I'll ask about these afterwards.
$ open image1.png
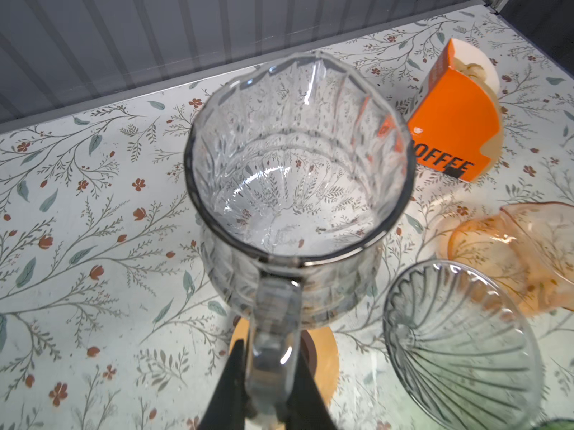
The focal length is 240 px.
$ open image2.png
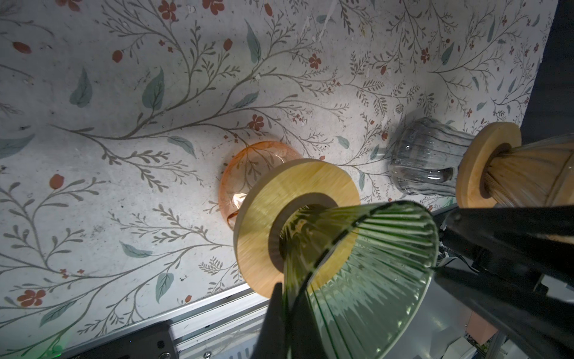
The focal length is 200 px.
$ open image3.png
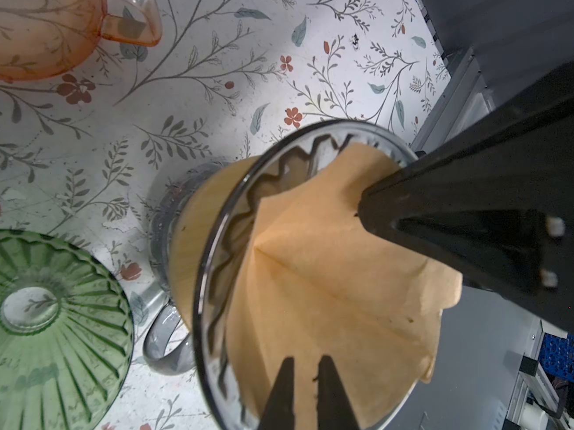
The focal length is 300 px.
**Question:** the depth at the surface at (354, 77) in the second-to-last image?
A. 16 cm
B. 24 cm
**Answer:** B

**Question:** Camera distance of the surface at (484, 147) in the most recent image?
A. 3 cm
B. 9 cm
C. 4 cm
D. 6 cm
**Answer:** B

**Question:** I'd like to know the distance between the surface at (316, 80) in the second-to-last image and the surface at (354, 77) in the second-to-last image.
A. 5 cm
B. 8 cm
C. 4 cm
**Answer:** A

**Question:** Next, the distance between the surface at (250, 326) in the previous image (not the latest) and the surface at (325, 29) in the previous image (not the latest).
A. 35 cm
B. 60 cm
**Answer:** A

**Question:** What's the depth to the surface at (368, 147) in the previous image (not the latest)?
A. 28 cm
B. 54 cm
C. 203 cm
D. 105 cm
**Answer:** A

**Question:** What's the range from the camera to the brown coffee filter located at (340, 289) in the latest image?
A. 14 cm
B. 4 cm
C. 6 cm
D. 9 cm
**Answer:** A

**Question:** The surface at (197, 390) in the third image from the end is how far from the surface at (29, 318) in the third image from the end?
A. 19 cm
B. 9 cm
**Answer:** A

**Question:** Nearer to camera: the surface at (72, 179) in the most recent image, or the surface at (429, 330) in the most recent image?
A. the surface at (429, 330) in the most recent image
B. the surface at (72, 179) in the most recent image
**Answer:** A

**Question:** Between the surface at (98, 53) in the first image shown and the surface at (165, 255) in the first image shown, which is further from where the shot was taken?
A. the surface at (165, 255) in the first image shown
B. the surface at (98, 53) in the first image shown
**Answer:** B

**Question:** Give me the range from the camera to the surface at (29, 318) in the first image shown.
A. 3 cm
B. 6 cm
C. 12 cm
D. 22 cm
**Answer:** D

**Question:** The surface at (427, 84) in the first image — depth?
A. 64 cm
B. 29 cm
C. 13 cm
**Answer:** B

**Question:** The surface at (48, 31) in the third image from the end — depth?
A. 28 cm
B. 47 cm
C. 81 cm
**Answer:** A

